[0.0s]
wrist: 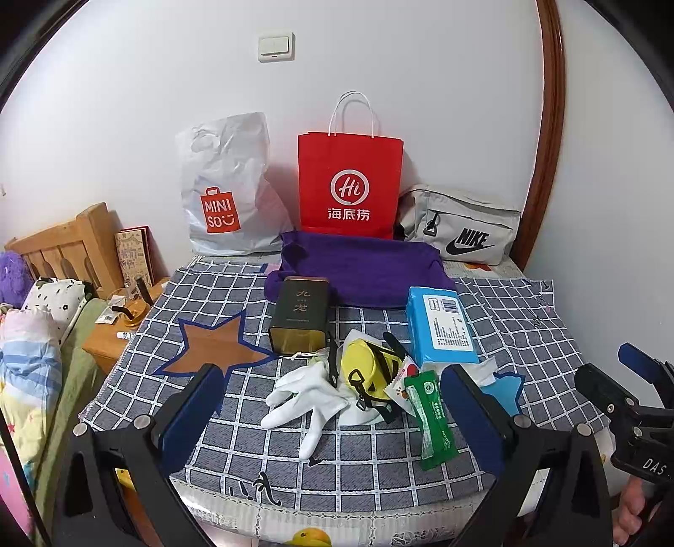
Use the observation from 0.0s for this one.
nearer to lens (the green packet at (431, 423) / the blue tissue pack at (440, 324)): The green packet.
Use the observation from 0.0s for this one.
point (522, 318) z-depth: 45.4 cm.
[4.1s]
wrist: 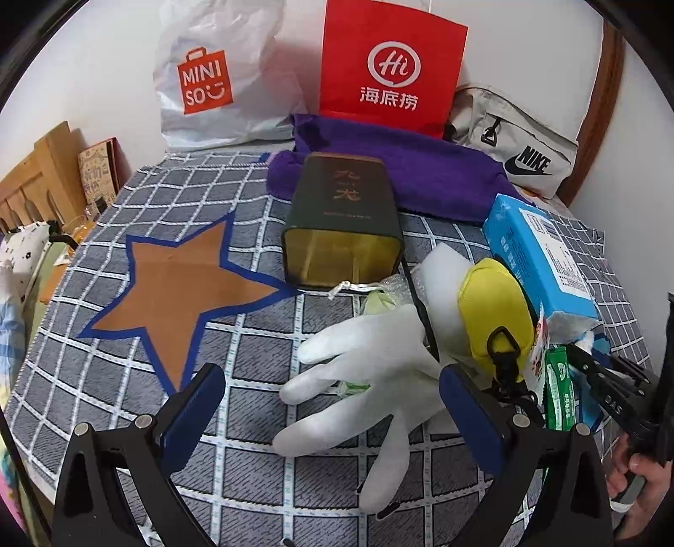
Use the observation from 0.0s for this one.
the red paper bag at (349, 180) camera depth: 53.4 cm.
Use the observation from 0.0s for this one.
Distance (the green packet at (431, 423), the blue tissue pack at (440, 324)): 14.9 cm.
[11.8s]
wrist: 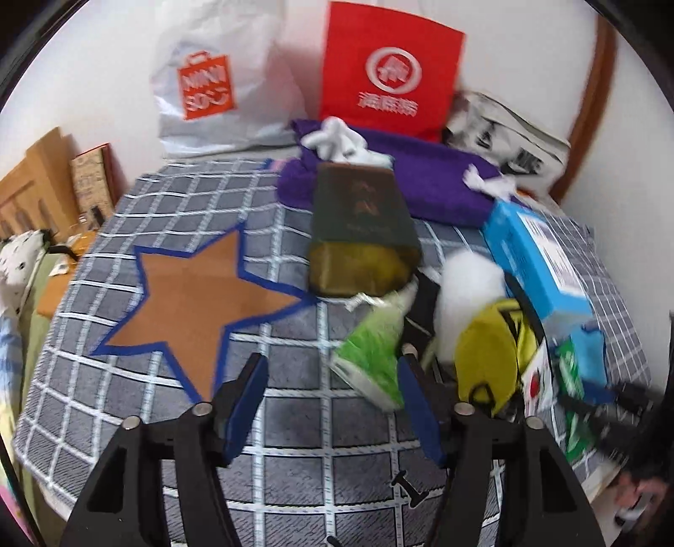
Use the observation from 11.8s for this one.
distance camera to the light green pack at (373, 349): 15.4 cm.
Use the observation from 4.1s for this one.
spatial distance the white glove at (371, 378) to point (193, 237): 21.1 cm.
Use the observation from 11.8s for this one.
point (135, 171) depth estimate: 48.6 cm.
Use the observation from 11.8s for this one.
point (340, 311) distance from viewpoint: 20.5 cm.
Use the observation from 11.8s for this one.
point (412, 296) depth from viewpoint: 18.3 cm.
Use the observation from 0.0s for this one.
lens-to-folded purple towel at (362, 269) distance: 56.1 cm.
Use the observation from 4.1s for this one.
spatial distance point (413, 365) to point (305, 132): 32.8 cm.
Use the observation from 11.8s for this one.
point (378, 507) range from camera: 11.8 cm.
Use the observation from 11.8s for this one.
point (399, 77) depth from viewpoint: 30.3 cm.
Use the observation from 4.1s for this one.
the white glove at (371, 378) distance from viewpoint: 11.5 cm.
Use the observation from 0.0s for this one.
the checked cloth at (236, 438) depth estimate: 26.8 cm.
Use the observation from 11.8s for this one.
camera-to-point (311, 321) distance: 19.6 cm.
